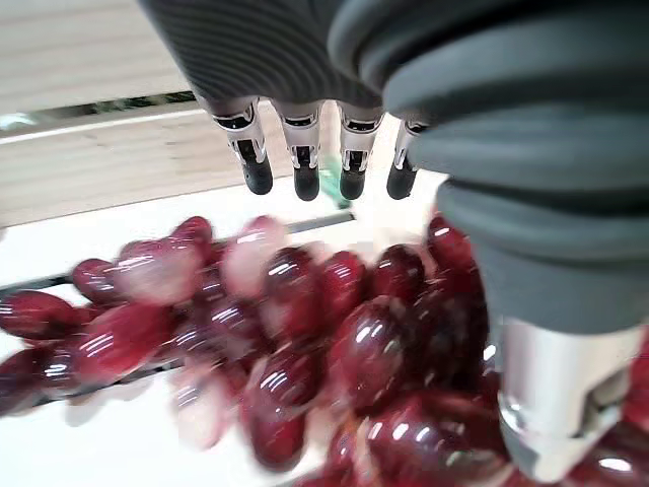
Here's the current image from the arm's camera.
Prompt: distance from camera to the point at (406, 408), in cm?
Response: Roughly 8.9 centimetres

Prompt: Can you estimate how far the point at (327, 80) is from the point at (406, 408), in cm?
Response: Roughly 8.7 centimetres

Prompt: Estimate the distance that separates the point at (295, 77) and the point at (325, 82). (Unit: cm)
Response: Roughly 0.7 centimetres

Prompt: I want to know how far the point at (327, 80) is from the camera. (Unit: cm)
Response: Roughly 7.3 centimetres

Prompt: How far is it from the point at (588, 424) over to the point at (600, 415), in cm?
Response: Roughly 0.3 centimetres

